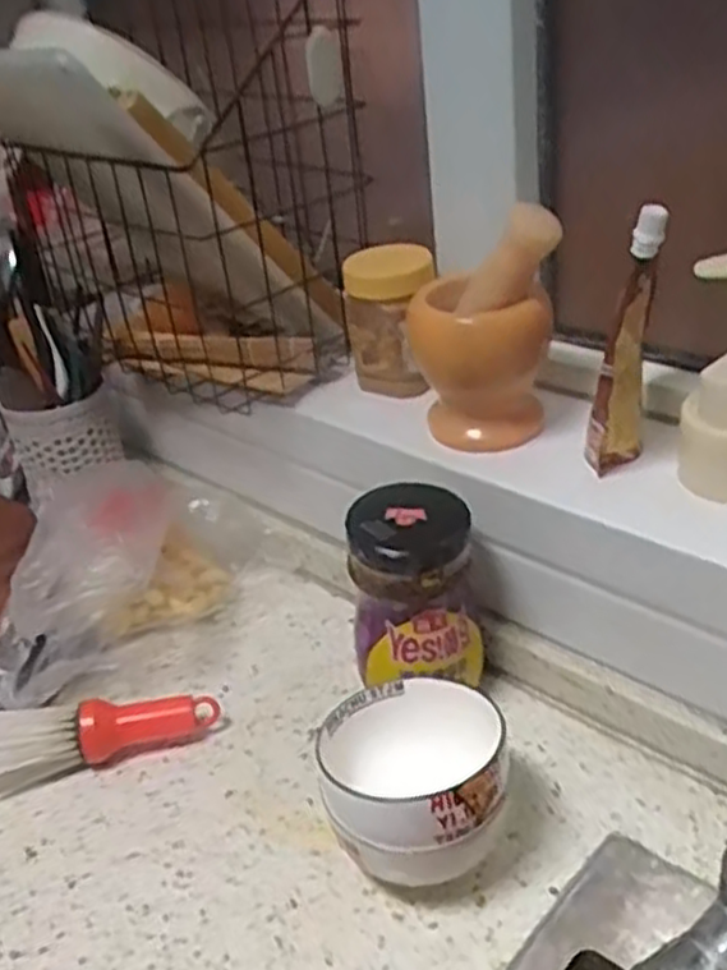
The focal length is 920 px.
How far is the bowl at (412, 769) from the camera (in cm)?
53.8
